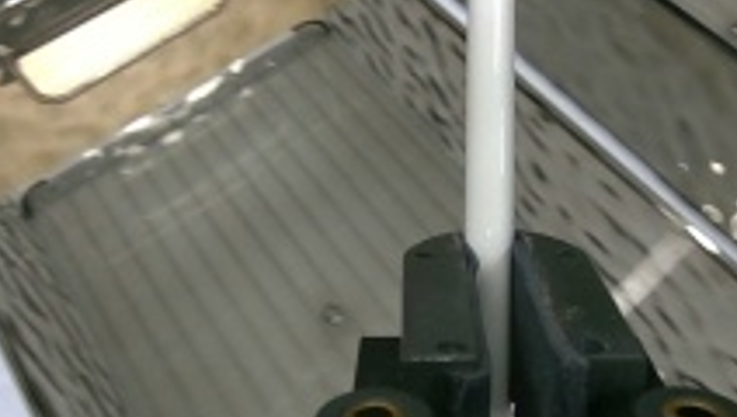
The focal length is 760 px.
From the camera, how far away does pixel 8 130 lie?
0.972 ft

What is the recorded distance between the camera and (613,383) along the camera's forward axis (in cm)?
6.9

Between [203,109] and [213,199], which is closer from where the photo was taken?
[213,199]

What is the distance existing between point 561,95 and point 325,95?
0.318 ft

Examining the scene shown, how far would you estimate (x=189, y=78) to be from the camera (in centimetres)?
32.9

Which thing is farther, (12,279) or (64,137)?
(64,137)

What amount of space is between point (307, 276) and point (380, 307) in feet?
0.10

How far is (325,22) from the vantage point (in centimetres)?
33.7

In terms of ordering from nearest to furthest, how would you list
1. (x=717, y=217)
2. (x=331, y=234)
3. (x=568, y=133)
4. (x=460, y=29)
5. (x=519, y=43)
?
(x=568, y=133) → (x=460, y=29) → (x=717, y=217) → (x=331, y=234) → (x=519, y=43)

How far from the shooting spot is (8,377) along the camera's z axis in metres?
0.28

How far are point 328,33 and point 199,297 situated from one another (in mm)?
130

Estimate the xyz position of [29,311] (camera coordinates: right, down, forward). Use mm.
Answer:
(-101, 31, 232)

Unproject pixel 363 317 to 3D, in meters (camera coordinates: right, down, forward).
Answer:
(-0.001, 0.038, 0.262)

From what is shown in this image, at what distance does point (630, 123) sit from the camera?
0.880 feet

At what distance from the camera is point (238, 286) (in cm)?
27.7

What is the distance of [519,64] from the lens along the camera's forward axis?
0.31 metres

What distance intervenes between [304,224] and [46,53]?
111mm
